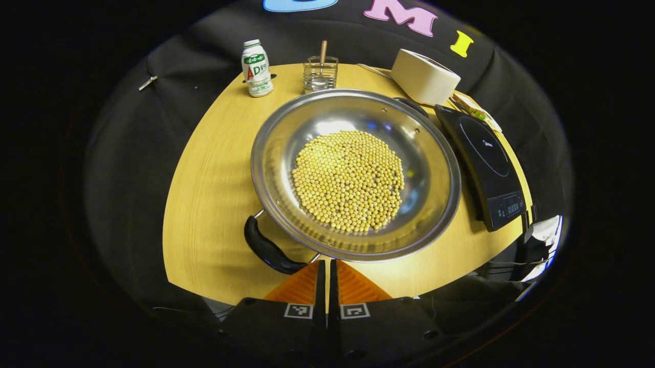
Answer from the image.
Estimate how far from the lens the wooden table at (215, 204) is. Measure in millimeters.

around 215 millimeters

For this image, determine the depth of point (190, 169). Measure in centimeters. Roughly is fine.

around 24 centimeters

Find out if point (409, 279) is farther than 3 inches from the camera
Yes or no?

yes

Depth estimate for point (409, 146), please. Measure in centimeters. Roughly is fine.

around 23 centimeters

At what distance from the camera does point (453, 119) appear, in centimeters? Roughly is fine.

around 27 centimeters

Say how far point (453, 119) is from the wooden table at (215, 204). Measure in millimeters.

around 524 millimeters

